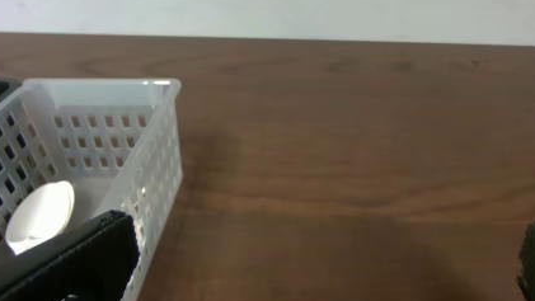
In the approach direction, what's the distance between the fingertips and the white container at <79, 131> (cm)? Number only.
21.7
Is the white container at <79, 131> to your left, gripper-wise? Yes or no?
yes
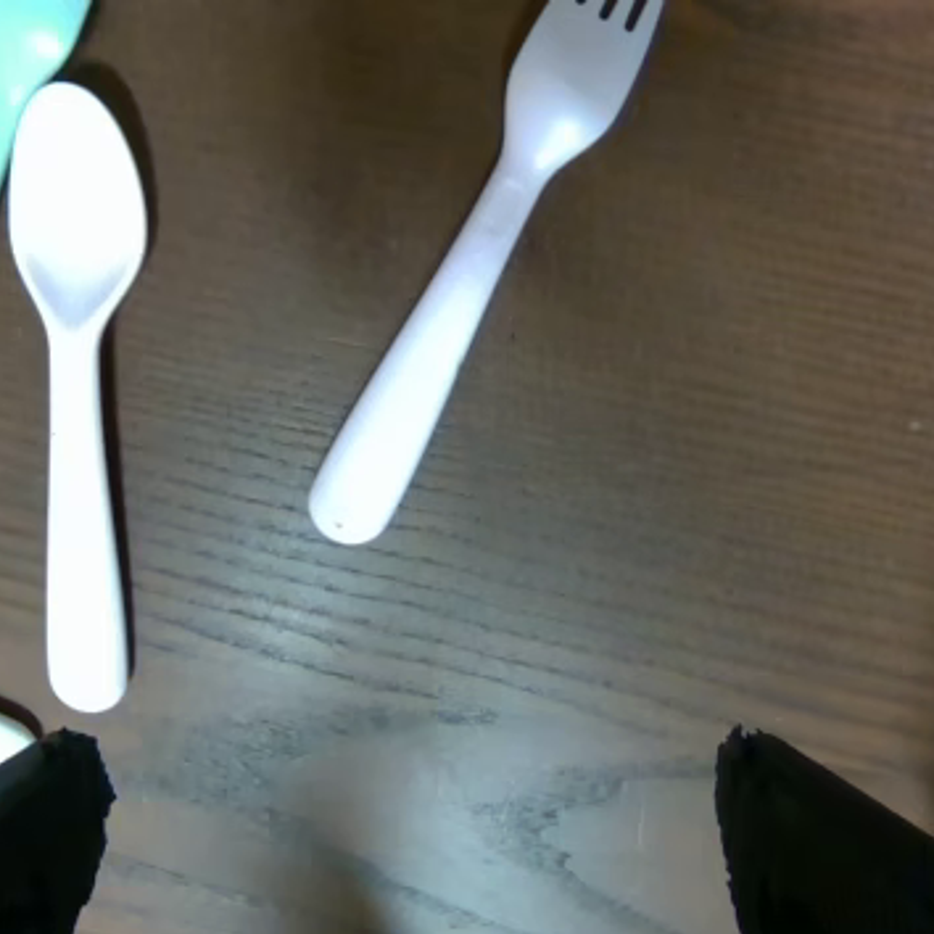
In the approach direction, what's the distance between the fingertips and the fork at <587, 43> (cm)? Number only.
13.8
Is the white serving spoon at <75, 188> to your left, gripper-wise? Yes or no?
yes
